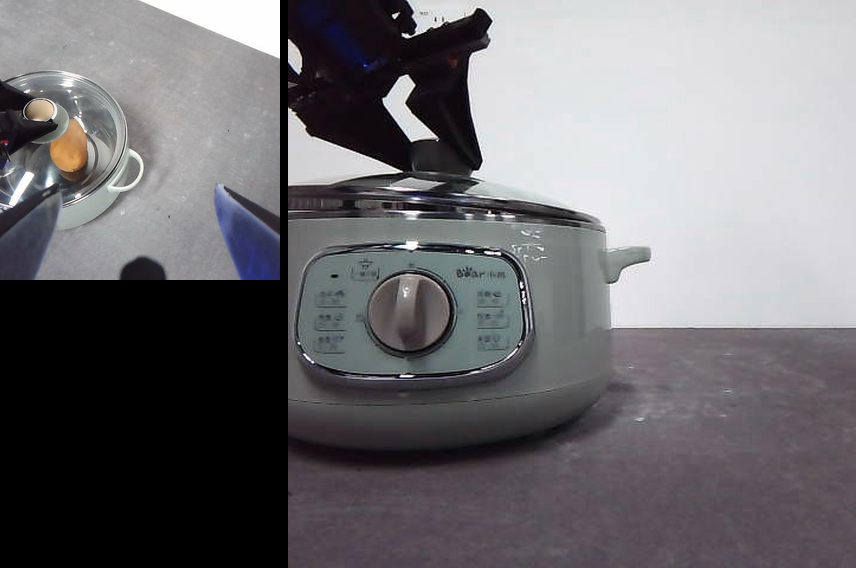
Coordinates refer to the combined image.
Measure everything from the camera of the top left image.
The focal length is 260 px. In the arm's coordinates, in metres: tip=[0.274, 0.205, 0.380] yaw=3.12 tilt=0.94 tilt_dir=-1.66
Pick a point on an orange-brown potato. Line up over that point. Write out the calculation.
Orange-brown potato: at (69, 149)
Spot straight below the gripper: (115, 272)
Gap right in the image ≈ -0.089 m
Gap up in the image ≈ 0.166 m
Image right, in the arm's axes = (cos(yaw), sin(yaw)) = (cos(3.12), sin(3.12)) = (-1.000, 0.022)
Image up, in the arm's axes = (-sin(yaw), cos(yaw)) = (-0.022, -1.000)
Move = gap right · image right + gap up · image up = -0.089 · (-1.000, 0.022) + 0.166 · (-0.022, -1.000) = (0.085, -0.168) m
Goal = tip + move = (0.274, 0.205) + (0.085, -0.168) = (0.359, 0.037) m
Distance to move = √(0.085² + (-0.168)²) = 0.188 m
Already lined up (within 0.02 m)? 0.188 ≥ 0.02, so no
